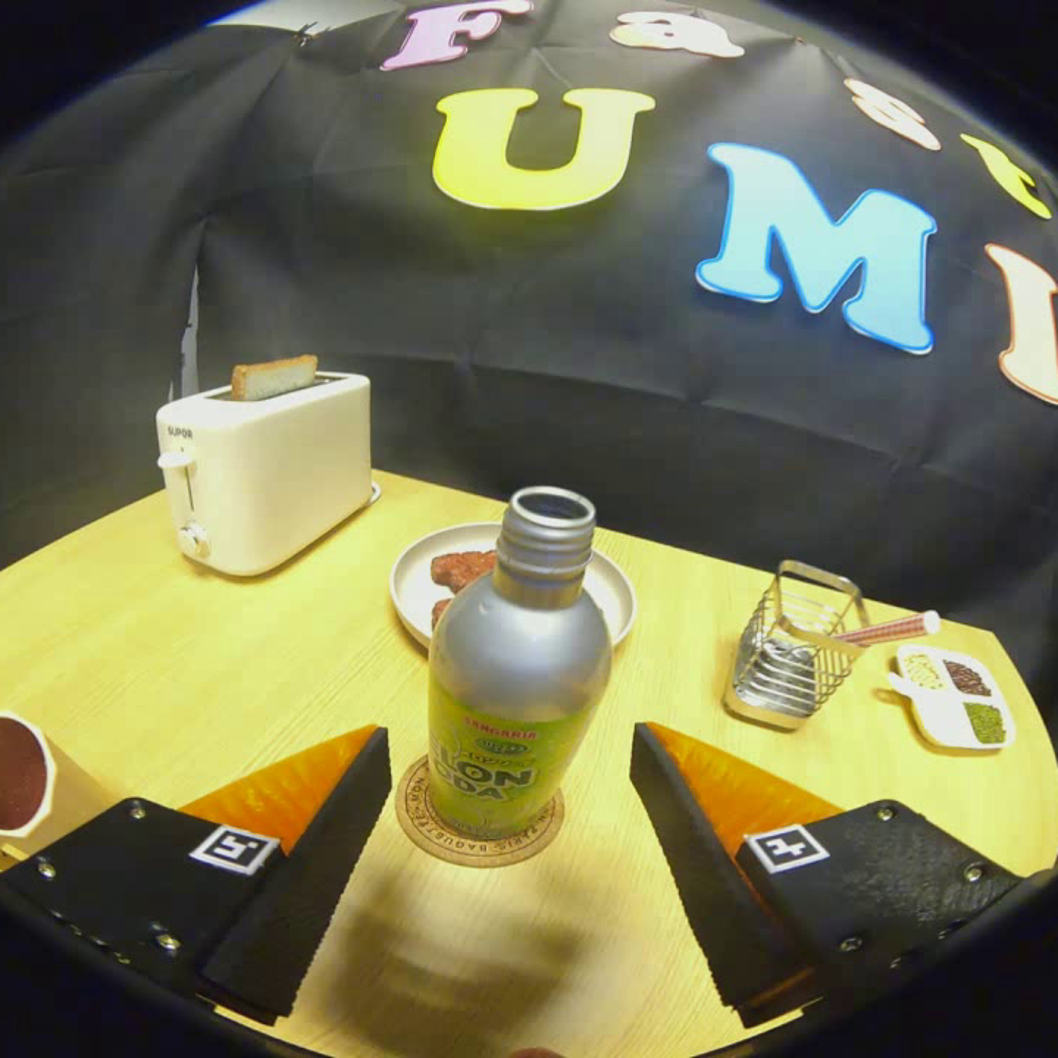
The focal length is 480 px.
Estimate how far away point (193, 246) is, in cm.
65.7
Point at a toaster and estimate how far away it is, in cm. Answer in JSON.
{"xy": [266, 472], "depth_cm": 37.6}
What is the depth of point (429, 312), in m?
0.604
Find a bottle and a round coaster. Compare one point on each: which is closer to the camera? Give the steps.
Bottle: pixel (519, 670), depth: about 12.7 cm
Round coaster: pixel (478, 850), depth: about 20.3 cm
Comparison: 12.7 < 20.3
Closer: bottle
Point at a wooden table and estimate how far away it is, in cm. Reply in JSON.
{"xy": [178, 661], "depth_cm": 29.9}
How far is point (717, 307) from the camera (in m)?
0.470
